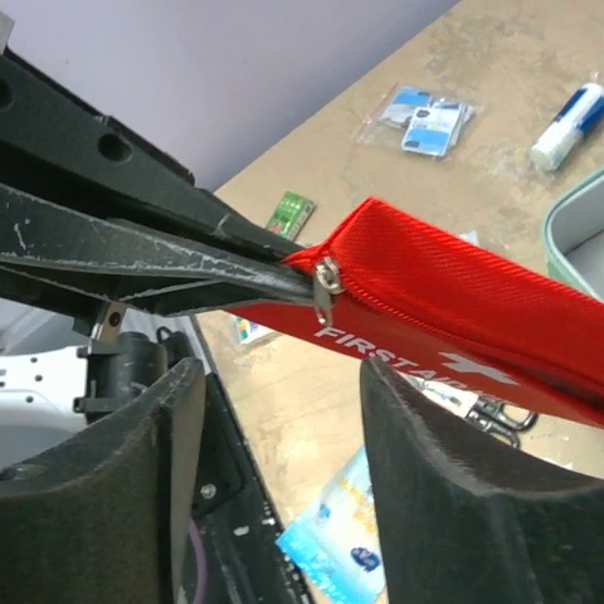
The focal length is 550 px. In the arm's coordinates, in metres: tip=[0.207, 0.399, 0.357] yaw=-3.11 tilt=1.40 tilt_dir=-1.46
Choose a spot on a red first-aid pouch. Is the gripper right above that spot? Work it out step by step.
Red first-aid pouch: pixel (478, 326)
Spot straight below the gripper: (474, 513)
Offset right in the picture ≈ 0.050 m
Offset up in the picture ≈ 0.012 m
Picture right, in the arm's axes = (cos(yaw), sin(yaw)) = (cos(-3.11), sin(-3.11)) = (-1.000, -0.032)
Picture up, in the arm's axes = (-sin(yaw), cos(yaw)) = (0.032, -1.000)
Move = offset right × picture right + offset up × picture up = 0.050 × (-1.000, -0.032) + 0.012 × (0.032, -1.000) = (-0.050, -0.014) m
Goal = tip + move = (0.207, 0.399) + (-0.050, -0.014) = (0.157, 0.385) m
Length of the move = √((-0.050)² + (-0.014)²) = 0.052 m
Lined up (within 0.02 m)? 0.052 ≥ 0.02, so no
